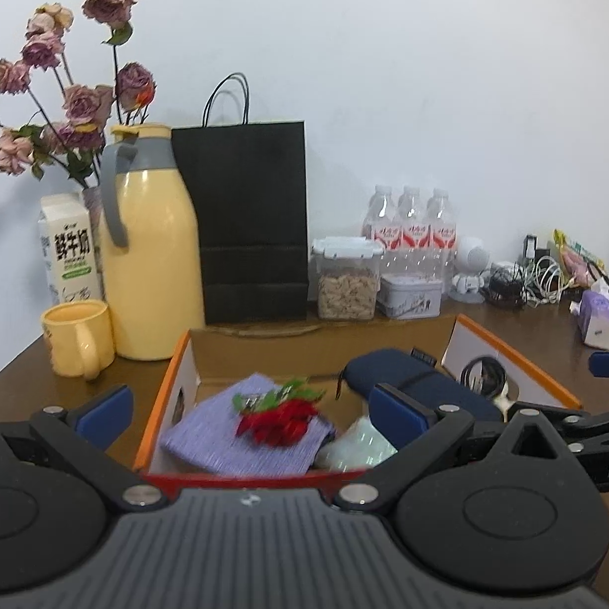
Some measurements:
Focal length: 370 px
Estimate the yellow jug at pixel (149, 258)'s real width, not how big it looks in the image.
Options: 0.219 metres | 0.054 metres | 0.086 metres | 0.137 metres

0.137 metres

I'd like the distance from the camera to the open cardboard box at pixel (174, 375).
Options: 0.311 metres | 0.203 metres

0.311 metres

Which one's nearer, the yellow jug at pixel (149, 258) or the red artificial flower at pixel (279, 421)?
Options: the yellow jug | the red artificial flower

the red artificial flower

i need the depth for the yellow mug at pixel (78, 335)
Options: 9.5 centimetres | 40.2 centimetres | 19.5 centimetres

40.2 centimetres

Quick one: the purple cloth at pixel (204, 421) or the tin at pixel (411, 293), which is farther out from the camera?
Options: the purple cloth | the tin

the tin

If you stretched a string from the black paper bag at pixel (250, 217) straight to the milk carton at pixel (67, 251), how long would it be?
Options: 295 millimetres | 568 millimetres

295 millimetres

